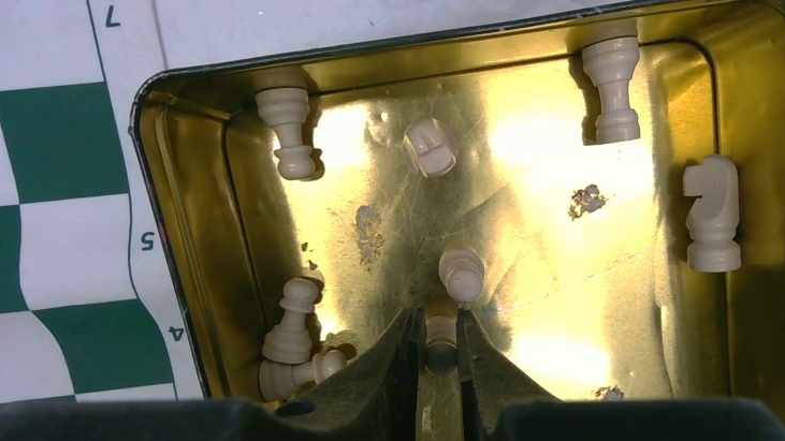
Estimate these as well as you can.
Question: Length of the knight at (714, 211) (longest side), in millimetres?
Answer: 38 millimetres

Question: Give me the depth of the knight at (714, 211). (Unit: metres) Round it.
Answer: 0.15 metres

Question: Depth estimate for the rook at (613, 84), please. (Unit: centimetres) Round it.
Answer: 15 centimetres

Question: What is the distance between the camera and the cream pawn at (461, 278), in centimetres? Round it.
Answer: 14 centimetres

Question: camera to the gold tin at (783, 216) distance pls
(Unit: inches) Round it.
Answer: 5 inches

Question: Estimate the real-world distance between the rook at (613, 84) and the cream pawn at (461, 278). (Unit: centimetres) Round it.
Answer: 8 centimetres

